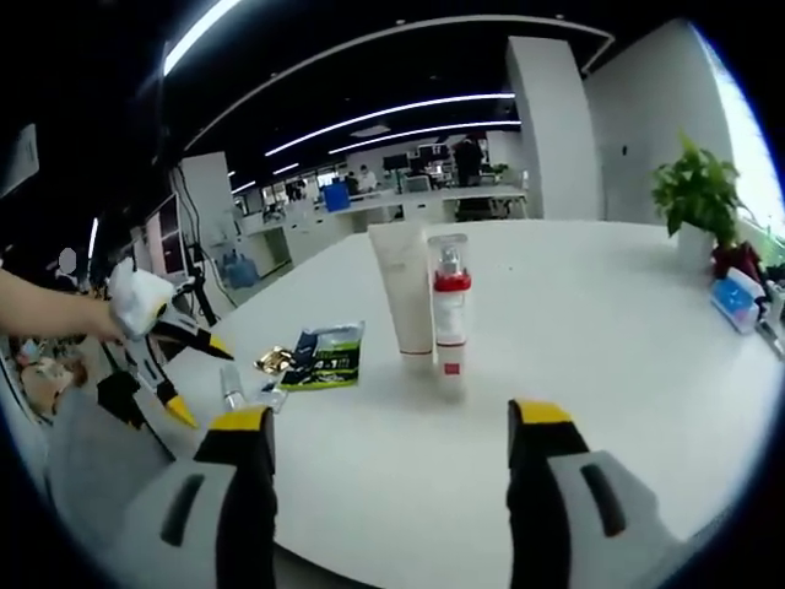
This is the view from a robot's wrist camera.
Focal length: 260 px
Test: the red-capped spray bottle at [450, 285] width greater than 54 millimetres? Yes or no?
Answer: No
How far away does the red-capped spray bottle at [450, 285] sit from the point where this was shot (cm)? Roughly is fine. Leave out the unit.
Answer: 24
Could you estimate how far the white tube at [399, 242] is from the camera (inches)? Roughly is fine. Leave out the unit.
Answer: 10
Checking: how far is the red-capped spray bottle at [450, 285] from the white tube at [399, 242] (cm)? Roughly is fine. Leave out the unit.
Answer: 7
